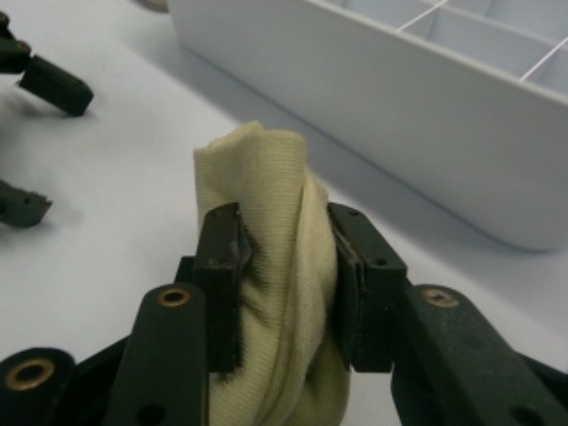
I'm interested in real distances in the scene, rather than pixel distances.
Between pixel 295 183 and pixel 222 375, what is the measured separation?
1.76 inches

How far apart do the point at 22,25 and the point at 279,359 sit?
37.8 centimetres

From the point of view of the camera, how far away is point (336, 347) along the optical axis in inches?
3.58

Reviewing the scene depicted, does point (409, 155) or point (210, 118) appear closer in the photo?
point (409, 155)

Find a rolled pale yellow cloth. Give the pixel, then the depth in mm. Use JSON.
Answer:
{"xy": [272, 231], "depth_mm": 87}

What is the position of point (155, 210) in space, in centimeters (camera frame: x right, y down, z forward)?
(-6.9, -0.1, 20.1)

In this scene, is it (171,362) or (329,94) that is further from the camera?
(329,94)

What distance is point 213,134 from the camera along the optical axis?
0.777ft

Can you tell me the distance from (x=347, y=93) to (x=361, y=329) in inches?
5.55

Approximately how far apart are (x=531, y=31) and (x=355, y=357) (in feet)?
0.895

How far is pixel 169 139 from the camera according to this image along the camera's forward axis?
0.234 meters

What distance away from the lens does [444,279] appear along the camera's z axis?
0.179 metres

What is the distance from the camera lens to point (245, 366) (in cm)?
8.0

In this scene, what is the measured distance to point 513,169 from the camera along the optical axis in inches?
6.10

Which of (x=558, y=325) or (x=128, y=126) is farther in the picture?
(x=128, y=126)

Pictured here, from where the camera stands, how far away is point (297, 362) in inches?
3.18

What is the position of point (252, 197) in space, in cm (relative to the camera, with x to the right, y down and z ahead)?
(-0.7, -0.4, 9.0)

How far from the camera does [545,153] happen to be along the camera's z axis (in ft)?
0.467
